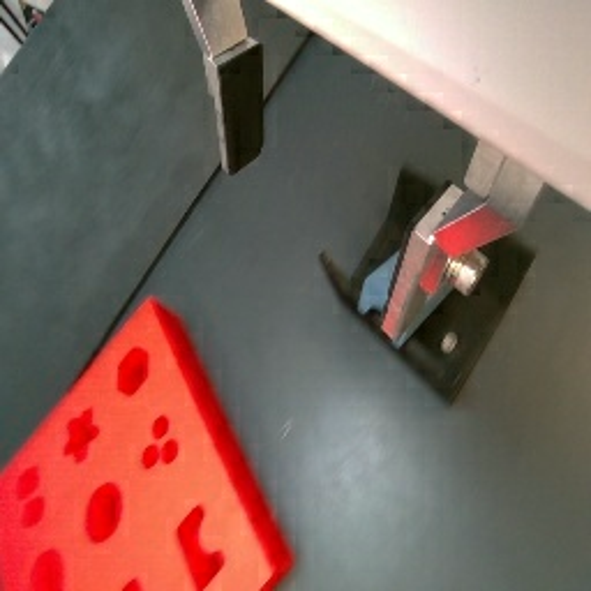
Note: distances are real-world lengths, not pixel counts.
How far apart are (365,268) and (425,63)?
0.278 meters

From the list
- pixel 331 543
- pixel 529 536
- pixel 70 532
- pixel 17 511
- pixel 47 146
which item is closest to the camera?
pixel 529 536

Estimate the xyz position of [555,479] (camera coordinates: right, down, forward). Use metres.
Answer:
(0.191, 0.097, 0.256)

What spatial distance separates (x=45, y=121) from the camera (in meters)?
0.387

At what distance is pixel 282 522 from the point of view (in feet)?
1.024

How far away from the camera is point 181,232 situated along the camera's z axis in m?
0.446

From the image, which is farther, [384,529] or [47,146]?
[47,146]

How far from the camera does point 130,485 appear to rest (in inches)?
12.43

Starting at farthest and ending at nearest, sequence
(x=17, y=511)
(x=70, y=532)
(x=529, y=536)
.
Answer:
(x=17, y=511) → (x=70, y=532) → (x=529, y=536)

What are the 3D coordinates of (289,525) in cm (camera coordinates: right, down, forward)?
(0.1, 14.7, 31.0)

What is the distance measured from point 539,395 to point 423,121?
22.4 centimetres

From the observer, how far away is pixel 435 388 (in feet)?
0.946

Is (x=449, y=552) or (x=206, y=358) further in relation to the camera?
(x=206, y=358)

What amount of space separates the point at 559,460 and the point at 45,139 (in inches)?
20.69

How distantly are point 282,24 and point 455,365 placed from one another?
359 mm

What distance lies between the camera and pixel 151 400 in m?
0.332

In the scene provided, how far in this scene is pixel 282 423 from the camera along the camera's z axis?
0.337 metres

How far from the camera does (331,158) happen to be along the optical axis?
399 mm

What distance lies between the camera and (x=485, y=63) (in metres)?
0.062

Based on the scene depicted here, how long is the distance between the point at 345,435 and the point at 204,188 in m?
0.281

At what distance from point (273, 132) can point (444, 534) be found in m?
0.357

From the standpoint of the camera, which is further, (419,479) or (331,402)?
(331,402)

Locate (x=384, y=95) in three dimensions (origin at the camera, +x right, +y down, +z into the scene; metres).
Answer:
(0.106, -0.168, 0.398)
